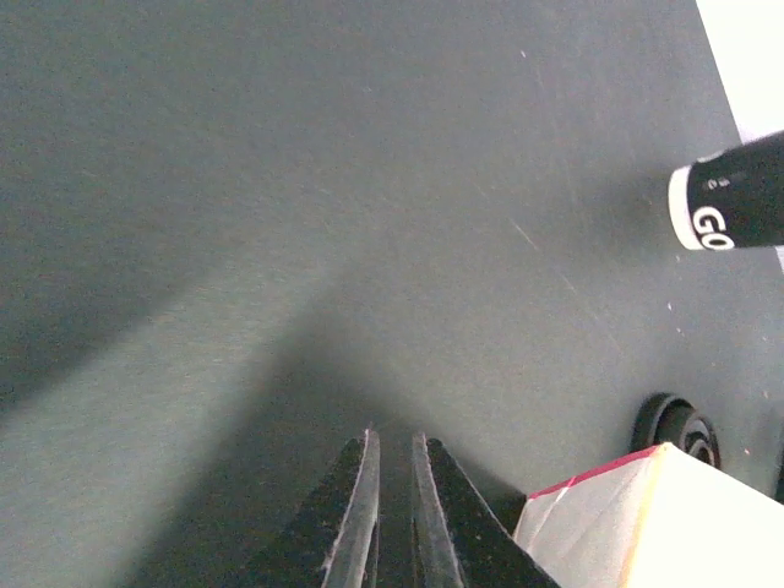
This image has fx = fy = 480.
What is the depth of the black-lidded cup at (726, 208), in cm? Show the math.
Physical span ≈ 6.7 cm
Opposite edges: (726, 151), (726, 249)
Apparent span = 249 - 151 = 98 px
Depth = focal length * physical span / apparent span = 480 * 6.7 / 98 = 32.8 cm
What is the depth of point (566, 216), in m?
0.26
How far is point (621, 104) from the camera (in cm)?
30.9
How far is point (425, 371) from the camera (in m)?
0.19
